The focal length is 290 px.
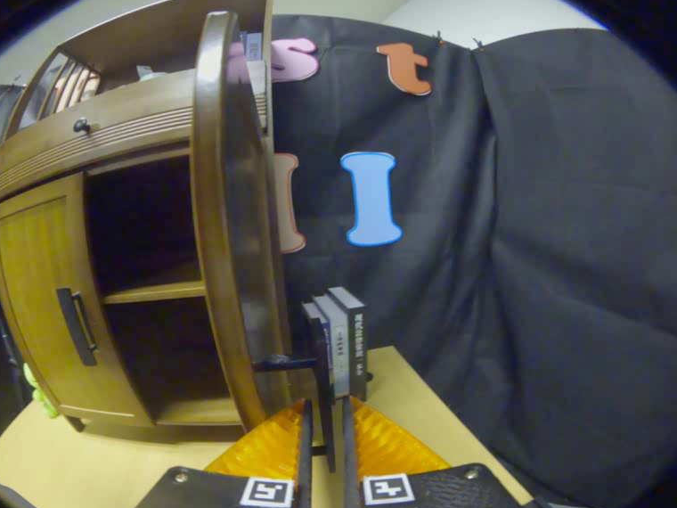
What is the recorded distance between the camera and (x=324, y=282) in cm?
19.6

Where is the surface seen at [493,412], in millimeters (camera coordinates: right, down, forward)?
(157, 170, 213)

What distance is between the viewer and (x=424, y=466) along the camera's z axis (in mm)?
61

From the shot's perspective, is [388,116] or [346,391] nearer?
[346,391]

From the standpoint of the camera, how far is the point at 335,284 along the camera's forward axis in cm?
19.7

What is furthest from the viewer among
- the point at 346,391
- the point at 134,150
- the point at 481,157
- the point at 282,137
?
the point at 481,157

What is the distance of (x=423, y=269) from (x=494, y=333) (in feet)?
0.33

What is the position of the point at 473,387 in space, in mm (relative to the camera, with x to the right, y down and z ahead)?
(138, 146, 236)

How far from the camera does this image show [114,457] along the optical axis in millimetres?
78

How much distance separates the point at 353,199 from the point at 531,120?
17.3cm

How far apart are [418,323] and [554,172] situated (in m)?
0.17

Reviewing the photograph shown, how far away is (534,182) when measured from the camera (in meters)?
0.18

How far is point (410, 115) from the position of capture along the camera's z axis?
0.19 m

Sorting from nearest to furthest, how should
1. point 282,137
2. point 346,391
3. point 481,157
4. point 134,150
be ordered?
point 134,150
point 346,391
point 282,137
point 481,157

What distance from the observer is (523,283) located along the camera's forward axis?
0.633 ft

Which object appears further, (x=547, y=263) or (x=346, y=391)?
(x=547, y=263)

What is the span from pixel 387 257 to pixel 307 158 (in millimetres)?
92

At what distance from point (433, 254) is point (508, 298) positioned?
3.14 inches

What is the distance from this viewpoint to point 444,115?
0.633 feet

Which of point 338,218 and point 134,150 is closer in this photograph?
point 134,150

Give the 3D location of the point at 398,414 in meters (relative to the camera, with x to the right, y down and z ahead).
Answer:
(0.032, 0.090, 0.122)

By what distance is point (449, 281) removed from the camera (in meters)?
0.21

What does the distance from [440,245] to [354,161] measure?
91mm
